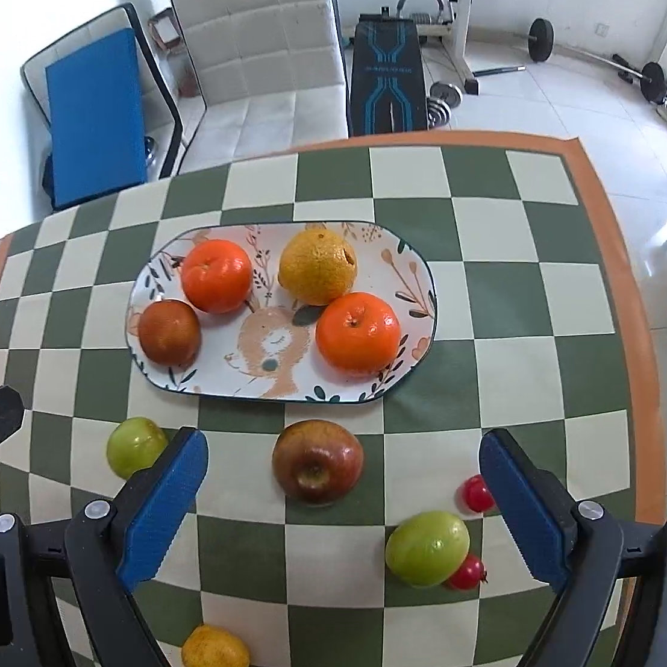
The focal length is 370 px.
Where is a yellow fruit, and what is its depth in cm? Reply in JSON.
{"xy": [319, 267], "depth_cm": 27.0}
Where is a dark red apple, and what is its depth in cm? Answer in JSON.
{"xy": [316, 460], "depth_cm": 23.3}
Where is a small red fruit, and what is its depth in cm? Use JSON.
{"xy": [476, 495], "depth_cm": 24.8}
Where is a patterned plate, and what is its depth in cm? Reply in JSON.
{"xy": [259, 351], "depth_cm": 31.1}
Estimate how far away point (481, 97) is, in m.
1.396
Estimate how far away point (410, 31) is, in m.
1.283
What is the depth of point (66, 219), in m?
0.405
